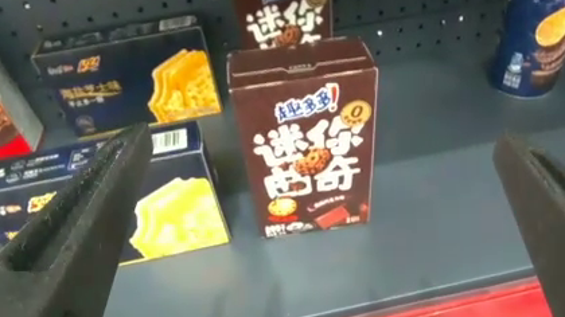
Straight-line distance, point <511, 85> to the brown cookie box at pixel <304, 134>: 29.0 centimetres.
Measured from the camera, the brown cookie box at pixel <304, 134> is 29.3 centimetres away.
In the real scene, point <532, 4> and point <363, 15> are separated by 16.6 centimetres, point to point.
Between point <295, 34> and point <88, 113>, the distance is 23.3 centimetres.
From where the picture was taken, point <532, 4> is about 40.0 centimetres away.
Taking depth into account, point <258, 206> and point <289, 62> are 11.6 centimetres apart.
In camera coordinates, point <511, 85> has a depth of 46.2 centimetres.
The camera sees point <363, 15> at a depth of 49.3 centimetres.
